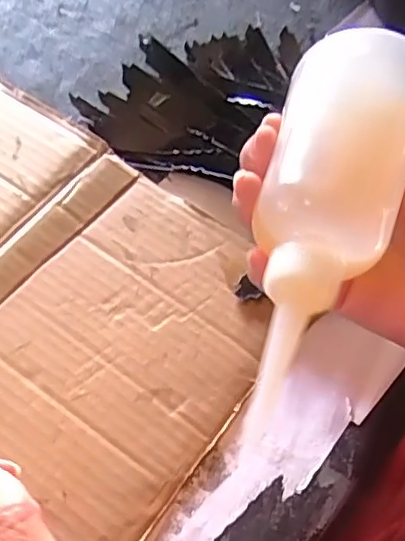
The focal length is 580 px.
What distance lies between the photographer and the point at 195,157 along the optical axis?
1.444 ft

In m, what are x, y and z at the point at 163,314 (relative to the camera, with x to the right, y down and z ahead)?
(-0.026, 0.030, 0.373)

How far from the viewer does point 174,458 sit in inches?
12.72

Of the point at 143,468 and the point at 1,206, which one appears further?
the point at 1,206

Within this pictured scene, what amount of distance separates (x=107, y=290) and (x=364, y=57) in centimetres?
19.9

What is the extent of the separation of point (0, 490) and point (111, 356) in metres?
0.144

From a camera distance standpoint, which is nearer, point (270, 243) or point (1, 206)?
point (270, 243)

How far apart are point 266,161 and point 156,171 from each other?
0.201 m

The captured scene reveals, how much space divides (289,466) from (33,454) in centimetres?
15.1

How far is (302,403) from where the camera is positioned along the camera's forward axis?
357mm

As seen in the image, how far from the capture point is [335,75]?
10.81 inches

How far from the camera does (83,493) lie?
0.304 meters

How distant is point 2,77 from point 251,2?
24.0 cm

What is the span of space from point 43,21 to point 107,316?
309 millimetres

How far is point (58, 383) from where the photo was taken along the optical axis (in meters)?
0.336

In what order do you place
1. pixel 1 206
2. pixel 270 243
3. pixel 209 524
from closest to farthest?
pixel 270 243 → pixel 209 524 → pixel 1 206

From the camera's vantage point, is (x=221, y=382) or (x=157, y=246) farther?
(x=157, y=246)

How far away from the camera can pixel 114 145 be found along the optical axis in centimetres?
44.6

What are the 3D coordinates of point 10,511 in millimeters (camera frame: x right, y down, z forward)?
(-71, 89, 198)

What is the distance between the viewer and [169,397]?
1.123 feet

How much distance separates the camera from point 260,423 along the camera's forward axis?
0.343 meters

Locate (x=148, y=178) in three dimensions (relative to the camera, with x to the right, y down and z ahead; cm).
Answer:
(-4.1, -6.5, 43.5)

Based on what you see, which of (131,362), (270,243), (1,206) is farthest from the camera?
(1,206)
